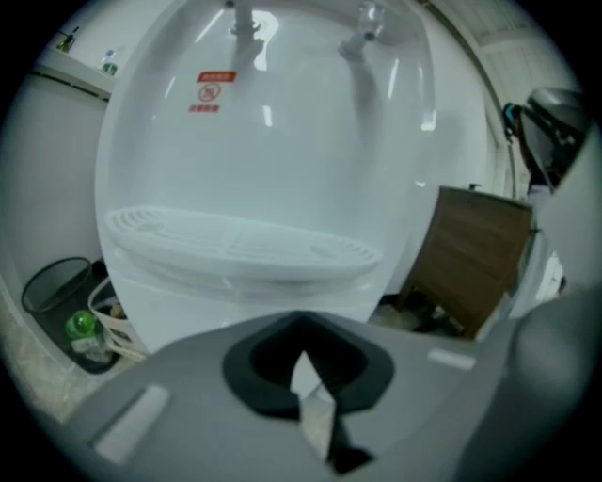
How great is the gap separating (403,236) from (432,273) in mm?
259

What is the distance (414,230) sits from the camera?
1.833ft

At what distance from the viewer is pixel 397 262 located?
0.59 metres

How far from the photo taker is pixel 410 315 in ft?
2.12

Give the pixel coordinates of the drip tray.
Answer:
(239, 249)

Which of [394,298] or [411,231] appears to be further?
[394,298]

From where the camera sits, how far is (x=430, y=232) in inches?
22.22

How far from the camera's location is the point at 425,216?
1.793 feet

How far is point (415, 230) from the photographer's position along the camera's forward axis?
1.834 feet

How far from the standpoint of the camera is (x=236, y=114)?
0.09m

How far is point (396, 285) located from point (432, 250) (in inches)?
10.14

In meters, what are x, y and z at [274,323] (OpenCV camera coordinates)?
(-0.018, 0.054, 0.084)

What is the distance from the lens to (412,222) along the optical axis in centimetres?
54.1

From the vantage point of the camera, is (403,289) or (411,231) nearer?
(411,231)

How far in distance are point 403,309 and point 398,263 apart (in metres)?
0.34

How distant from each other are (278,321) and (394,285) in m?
0.78

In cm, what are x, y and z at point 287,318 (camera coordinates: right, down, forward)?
(-1.1, 5.5, 9.2)
